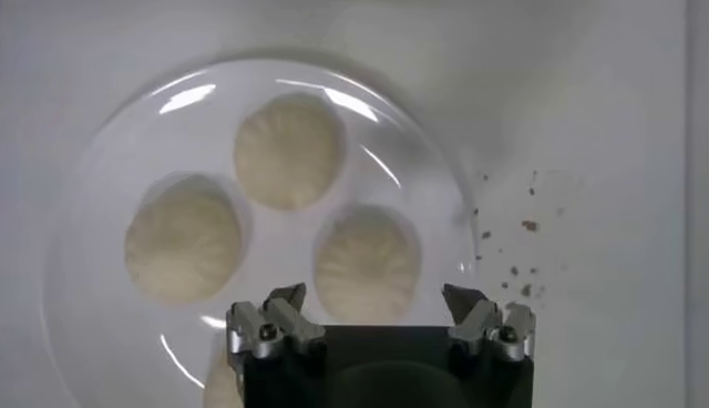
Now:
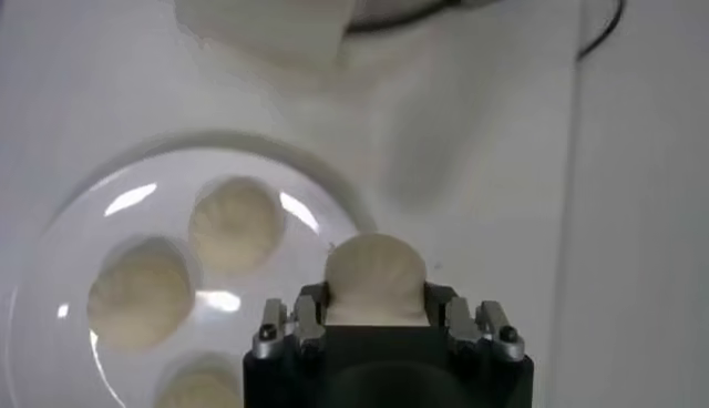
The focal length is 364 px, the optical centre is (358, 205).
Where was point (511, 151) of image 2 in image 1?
out of view
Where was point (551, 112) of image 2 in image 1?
out of view
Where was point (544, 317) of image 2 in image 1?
out of view
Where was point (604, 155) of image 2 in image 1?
out of view
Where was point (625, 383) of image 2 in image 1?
out of view
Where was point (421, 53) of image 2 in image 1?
out of view
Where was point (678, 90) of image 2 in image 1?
out of view
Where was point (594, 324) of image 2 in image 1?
out of view
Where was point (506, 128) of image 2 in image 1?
out of view
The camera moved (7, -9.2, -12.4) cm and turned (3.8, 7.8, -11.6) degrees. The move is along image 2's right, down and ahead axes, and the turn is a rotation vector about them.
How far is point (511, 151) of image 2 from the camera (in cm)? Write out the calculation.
Same point in image 1: out of view, so can't triangulate
Depth ≈ 48.9 cm
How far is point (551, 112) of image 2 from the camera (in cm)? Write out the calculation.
Same point in image 1: out of view, so can't triangulate
Depth ≈ 48.6 cm
